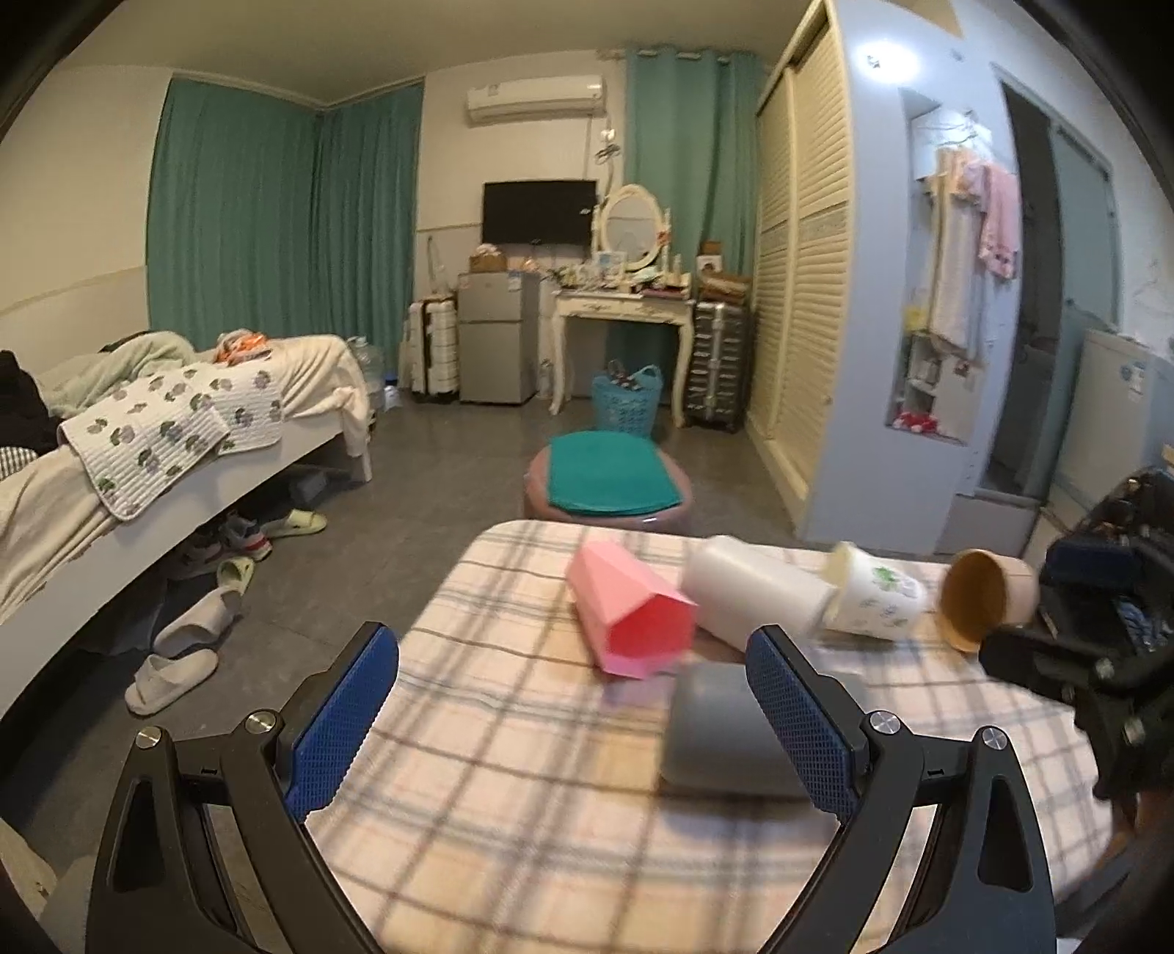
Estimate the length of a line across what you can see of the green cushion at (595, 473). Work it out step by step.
Real size ≈ 18.0 cm
Edge pixels: (549, 473), (667, 473)
Size in pixels = 667 - 549 = 118 px
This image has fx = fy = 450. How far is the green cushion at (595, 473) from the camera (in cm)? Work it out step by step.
Depth = focal length × real size / size in pixels = 450 × 18.0 / 118 = 68.6 cm
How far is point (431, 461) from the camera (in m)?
1.90
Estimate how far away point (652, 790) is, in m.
0.20
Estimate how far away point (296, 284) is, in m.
2.68
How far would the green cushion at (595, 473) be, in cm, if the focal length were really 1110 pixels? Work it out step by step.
Depth = focal length × real size / size in pixels = 1110 × 18.0 / 118 = 169.3 cm
